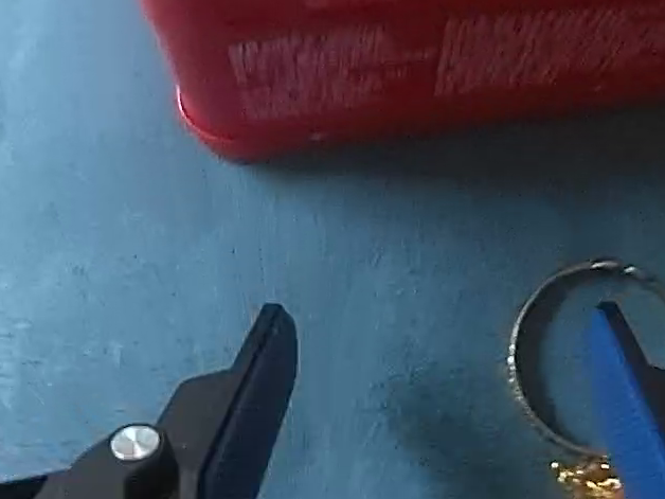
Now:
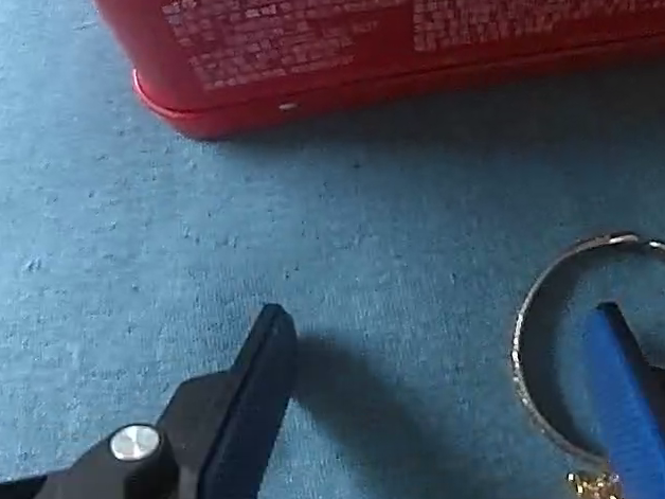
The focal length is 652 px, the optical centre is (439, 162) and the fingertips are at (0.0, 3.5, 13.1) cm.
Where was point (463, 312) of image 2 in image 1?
[466, 321]
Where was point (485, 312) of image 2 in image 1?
[485, 322]
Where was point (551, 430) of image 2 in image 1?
[542, 426]
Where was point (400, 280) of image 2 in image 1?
[414, 292]
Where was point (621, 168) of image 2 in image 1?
[606, 203]
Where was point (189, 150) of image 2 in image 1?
[224, 171]
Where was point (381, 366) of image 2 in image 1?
[395, 366]
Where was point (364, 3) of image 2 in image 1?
[398, 56]
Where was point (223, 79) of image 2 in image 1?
[267, 111]
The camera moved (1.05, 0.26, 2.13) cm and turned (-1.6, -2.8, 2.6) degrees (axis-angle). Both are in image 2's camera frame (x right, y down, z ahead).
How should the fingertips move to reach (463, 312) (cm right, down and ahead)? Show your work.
In image 1: (466, 321)
Lens distortion: small
Corrected for the turn = (466, 321) rotated by (1.6, 2.8, -2.6) degrees = (504, 300)
Disparity in x = 504 - 463 = 41 px
Pixels from centre = 504 - 439 = 65 px
Depth = (focal length * move right - pixels from centre * move ahead) / disparity = (652 * 1.05 - 65 * 2.13) / 41 = (684.6 - 138.45) / 41 = 546.15 / 41 = 13.3 cm
Right of the camera = (x - centre x) * depth / focal length = (463 - 439) * 13.3 / 652 = 0.5 cm
Down from the camera = (y - centre y) * depth / focal length = (312 - 162) * 13.3 / 652 = 3.1 cm
From the fingertips = (right, down, depth) - fingertips = (0.5, 3.1, 13.3) - (0.0, 3.5, 13.1) = (0.5, -0.4, 0.2) cm
Between the fingers? yes
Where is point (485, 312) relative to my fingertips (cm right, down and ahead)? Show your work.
In image 1: (485, 322)
Lens distortion: small
Corrected for the turn = (485, 322) rotated by (1.6, 2.8, -2.6) degrees = (524, 301)
Disparity in x = 524 - 485 = 39 px
Pixels from centre = 524 - 439 = 85 px
Depth = (focal length * move right - pixels from centre * move ahead) / disparity = (652 * 1.05 - 85 * 2.13) / 39 = (684.6 - 181.05) / 39 = 503.55 / 39 = 12.9 cm
Right of the camera = (x - centre x) * depth / focal length = (485 - 439) * 12.9 / 652 = 0.9 cm
Down from the camera = (y - centre y) * depth / focal length = (312 - 162) * 12.9 / 652 = 3.0 cm
From the fingertips = (right, down, depth) - fingertips = (0.9, 3.0, 12.9) - (0.0, 3.5, 13.1) = (0.9, -0.5, -0.2) cm
Between the fingers? yes
